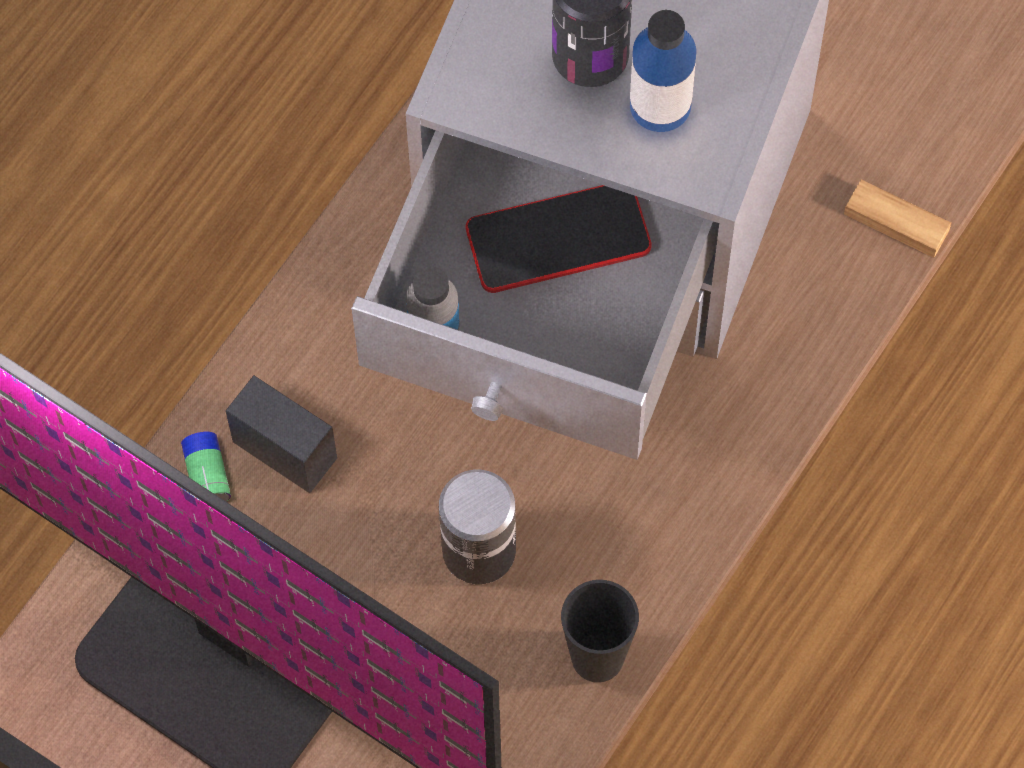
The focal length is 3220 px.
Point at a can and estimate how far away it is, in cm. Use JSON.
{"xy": [478, 526], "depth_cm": 276.6}
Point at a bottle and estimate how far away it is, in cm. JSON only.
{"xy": [662, 73], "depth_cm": 263.0}
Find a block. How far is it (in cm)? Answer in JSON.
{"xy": [897, 218], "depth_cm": 299.1}
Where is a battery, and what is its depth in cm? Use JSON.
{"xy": [206, 463], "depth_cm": 288.6}
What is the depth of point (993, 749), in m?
3.614
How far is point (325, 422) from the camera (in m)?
2.852
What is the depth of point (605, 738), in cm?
281.9
